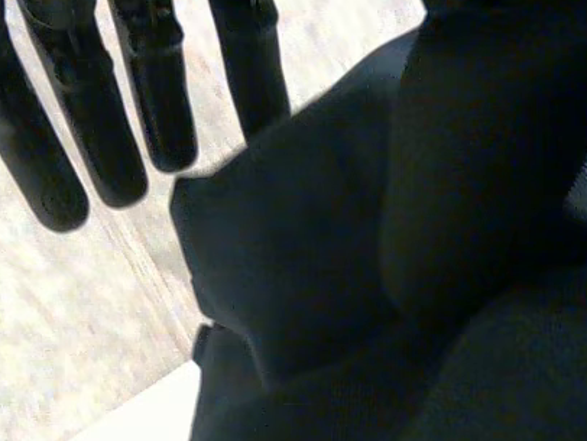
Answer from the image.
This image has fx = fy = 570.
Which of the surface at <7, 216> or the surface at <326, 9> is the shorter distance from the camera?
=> surface at <7, 216>
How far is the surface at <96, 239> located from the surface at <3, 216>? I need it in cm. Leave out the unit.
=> 8.9
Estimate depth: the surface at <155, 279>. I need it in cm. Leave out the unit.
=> 58.0
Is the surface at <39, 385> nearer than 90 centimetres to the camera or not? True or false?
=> True.
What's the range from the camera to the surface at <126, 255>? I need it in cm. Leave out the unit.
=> 56.7
